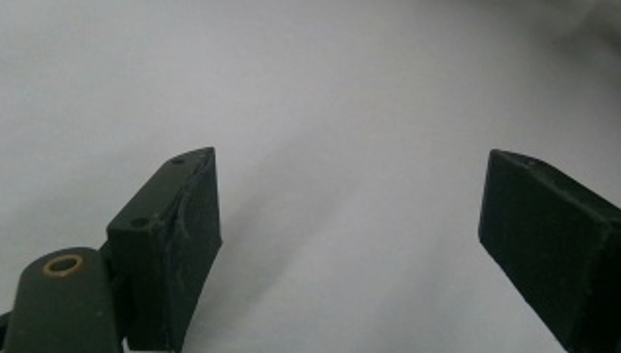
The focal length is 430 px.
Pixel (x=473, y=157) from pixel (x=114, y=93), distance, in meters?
0.14 m
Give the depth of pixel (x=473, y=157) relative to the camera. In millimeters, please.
185 mm
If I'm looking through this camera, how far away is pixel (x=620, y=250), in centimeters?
7 cm
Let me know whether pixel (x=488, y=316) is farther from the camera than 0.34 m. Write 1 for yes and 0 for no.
0
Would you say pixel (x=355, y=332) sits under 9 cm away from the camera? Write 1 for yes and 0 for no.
0
